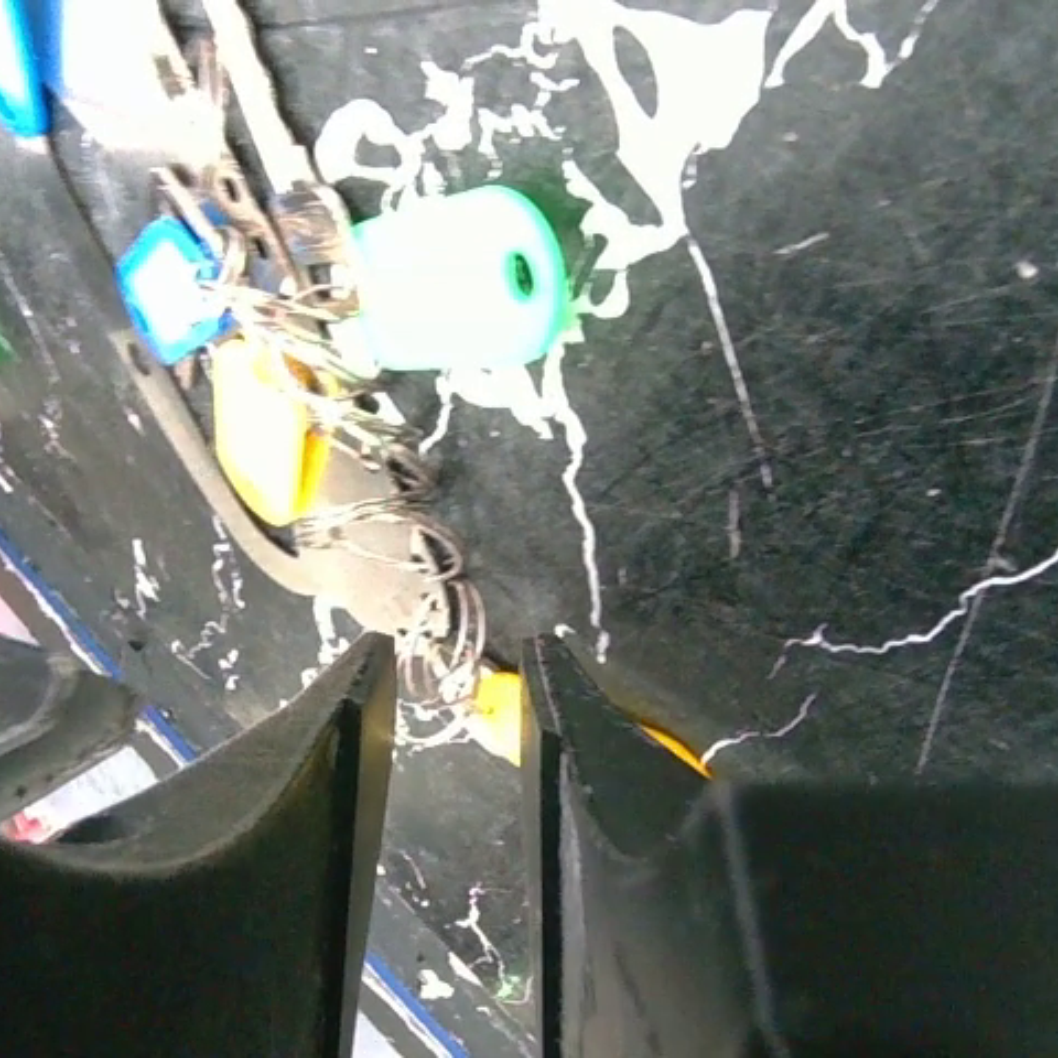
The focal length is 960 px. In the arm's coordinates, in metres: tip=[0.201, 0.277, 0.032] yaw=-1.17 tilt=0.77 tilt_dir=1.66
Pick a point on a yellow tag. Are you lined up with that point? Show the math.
Yellow tag: pixel (501, 713)
Spot straight below the gripper: (528, 593)
Gap right in the picture ≈ -0.006 m
Gap up in the picture ≈ -0.034 m
Picture right, in the arm's axes = (cos(yaw), sin(yaw)) = (cos(-1.17), sin(-1.17)) = (0.390, -0.921)
Picture up, in the arm's axes = (-sin(yaw), cos(yaw)) = (0.921, 0.390)
Move = gap right · picture right + gap up · picture up = -0.006 · (0.390, -0.921) + (-0.034) · (0.921, 0.390) = (-0.034, -0.008) m
Goal = tip + move = (0.201, 0.277) + (-0.034, -0.008) = (0.167, 0.269) m
Distance to move = √((-0.034)² + (-0.008)²) = 0.035 m
Lined up (within 0.02 m)? 0.035 ≥ 0.02, so no
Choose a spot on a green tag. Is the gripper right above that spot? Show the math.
Green tag: pixel (459, 276)
Spot straight below the gripper: (528, 593)
Gap right in the picture ≈ -0.007 m
Gap up in the picture ≈ 0.055 m
Picture right, in the arm's axes = (cos(yaw), sin(yaw)) = (cos(-1.17), sin(-1.17)) = (0.390, -0.921)
Picture up, in the arm's axes = (-sin(yaw), cos(yaw)) = (0.921, 0.390)
Move = gap right · picture right + gap up · picture up = -0.007 · (0.390, -0.921) + 0.055 · (0.921, 0.390) = (0.048, 0.028) m
Goal = tip + move = (0.201, 0.277) + (0.048, 0.028) = (0.249, 0.305) m
Distance to move = √(0.048² + 0.028²) = 0.056 m
Lined up (within 0.02 m)? 0.056 ≥ 0.02, so no
